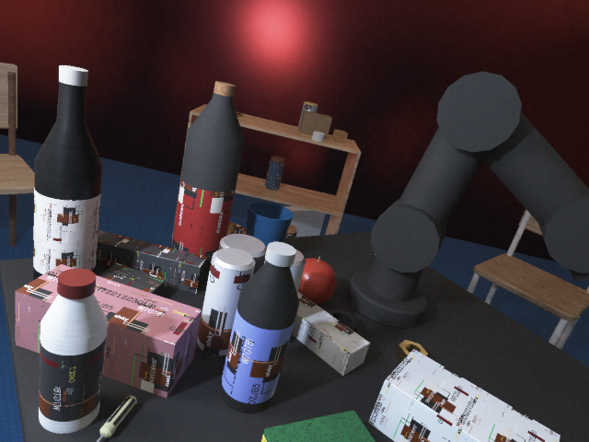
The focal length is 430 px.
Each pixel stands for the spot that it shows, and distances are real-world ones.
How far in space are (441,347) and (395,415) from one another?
0.792ft

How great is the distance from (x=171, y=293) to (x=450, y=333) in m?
0.471

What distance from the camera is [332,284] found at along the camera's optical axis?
69.0 cm

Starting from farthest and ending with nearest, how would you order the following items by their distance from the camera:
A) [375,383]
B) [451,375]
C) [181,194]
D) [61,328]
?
[181,194] → [375,383] → [451,375] → [61,328]

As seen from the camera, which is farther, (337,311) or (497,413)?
(337,311)

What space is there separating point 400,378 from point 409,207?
267 millimetres

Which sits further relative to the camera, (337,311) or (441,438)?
(337,311)

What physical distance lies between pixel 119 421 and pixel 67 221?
251mm

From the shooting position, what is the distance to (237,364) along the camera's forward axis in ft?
1.496

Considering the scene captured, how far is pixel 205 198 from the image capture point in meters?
0.656

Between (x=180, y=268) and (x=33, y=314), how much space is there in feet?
0.715

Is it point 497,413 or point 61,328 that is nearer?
point 61,328

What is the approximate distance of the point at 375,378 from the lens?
22.77 inches

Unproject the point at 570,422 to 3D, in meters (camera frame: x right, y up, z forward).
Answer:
(0.381, -0.278, 0.590)

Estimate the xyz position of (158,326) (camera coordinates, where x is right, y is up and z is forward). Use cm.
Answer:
(-14.7, -11.4, 46.1)

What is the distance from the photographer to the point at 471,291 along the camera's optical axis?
1.987 metres

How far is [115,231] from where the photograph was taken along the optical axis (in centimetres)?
244.6

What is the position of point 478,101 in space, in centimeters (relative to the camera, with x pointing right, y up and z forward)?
(24.8, 16.1, 57.6)

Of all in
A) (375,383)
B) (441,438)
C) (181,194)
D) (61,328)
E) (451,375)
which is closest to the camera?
(61,328)

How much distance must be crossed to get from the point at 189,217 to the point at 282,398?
0.310m

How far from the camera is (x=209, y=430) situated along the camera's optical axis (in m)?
0.443

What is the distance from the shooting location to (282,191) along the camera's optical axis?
1.947m

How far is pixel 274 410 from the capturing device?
0.488 metres
